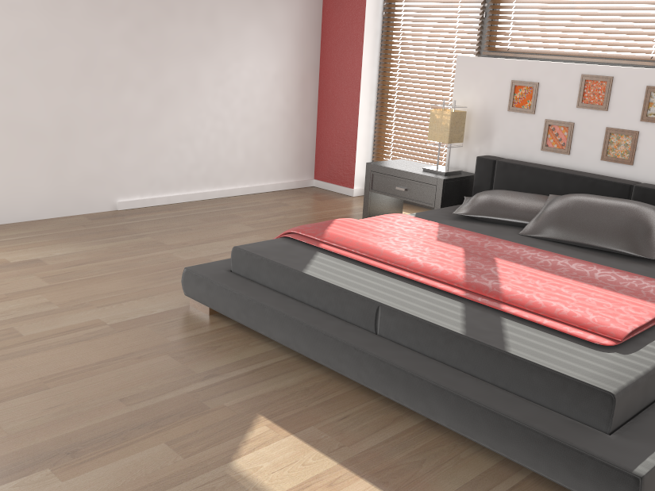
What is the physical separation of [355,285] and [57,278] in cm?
169

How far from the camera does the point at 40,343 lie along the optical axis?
2849mm

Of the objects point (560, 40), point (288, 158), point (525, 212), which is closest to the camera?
point (525, 212)

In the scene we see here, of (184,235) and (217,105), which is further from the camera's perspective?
(217,105)

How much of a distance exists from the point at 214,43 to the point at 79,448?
381 centimetres

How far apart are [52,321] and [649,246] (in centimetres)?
278

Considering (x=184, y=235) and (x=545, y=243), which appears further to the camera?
(x=184, y=235)

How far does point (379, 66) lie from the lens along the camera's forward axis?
5794 mm

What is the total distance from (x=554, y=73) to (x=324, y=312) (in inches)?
99.2

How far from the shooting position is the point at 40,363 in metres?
2.68

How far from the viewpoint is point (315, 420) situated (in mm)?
2376

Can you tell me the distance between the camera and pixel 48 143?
4.62 m

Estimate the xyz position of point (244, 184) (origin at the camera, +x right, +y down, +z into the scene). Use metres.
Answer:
(-0.68, -0.50, 5.80)

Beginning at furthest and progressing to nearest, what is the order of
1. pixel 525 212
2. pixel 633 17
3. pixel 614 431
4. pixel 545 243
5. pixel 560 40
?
pixel 560 40 > pixel 633 17 > pixel 525 212 > pixel 545 243 > pixel 614 431

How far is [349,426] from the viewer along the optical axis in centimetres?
235

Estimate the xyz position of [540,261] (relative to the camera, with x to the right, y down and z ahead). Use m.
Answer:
(0.97, 0.07, 3.17)

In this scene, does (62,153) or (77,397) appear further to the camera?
(62,153)

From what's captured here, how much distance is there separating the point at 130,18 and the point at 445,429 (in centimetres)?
369

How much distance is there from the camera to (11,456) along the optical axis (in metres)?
2.09

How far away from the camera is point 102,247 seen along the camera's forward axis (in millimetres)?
4163

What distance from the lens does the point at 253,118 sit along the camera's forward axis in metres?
5.72

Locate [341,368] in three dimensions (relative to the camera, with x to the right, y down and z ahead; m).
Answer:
(0.05, 0.46, 2.59)

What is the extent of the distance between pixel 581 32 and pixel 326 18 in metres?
2.21
